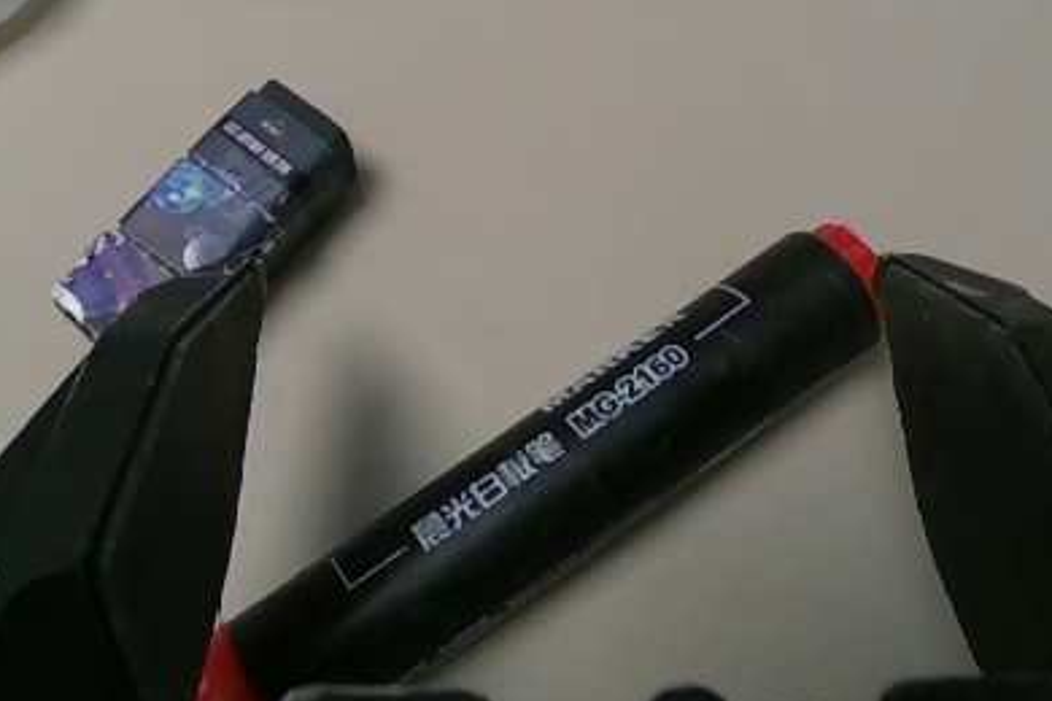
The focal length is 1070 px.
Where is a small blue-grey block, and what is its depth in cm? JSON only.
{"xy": [200, 211], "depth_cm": 14.2}
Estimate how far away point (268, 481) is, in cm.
13.9
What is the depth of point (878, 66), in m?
0.161
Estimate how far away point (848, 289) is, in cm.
13.7
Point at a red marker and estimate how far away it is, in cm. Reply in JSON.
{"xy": [562, 454], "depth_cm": 12.8}
